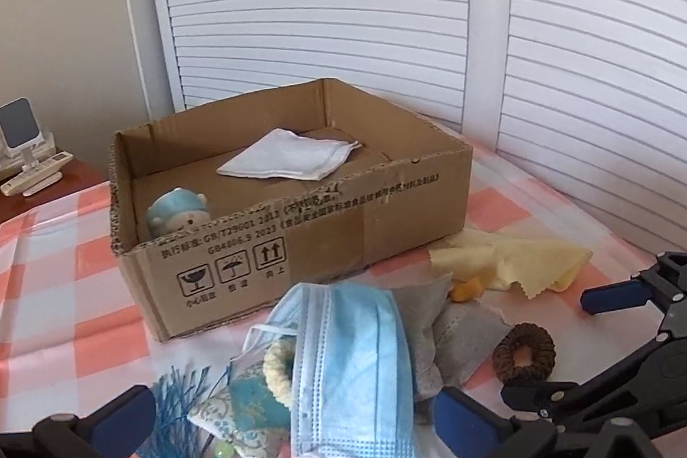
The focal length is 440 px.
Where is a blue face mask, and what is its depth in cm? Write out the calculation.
Location: (353, 384)
Opposite edges: (293, 402), (410, 371)
Span in the image = √((410 − 293)² + (402 − 371)²) = 121 px
Actual span ≈ 5.8 cm
Distance from the camera = focal length × actual span ÷ span in the image = 440 × 5.8 ÷ 121 = 21.1 cm
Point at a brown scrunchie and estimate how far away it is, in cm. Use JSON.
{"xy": [533, 336], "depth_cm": 24.2}
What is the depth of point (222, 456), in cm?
19.7
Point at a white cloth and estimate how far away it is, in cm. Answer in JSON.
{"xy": [281, 155], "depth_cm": 42.0}
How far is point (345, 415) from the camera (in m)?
0.201
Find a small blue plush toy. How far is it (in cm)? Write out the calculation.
Location: (180, 208)
Opposite edges: (146, 218), (206, 201)
Span in the image = √((206 − 146)² + (218 − 201)²) = 62 px
Actual span ≈ 4.5 cm
Distance from the camera = focal length × actual span ÷ span in the image = 440 × 4.5 ÷ 62 = 31.9 cm
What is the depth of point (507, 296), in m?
0.283
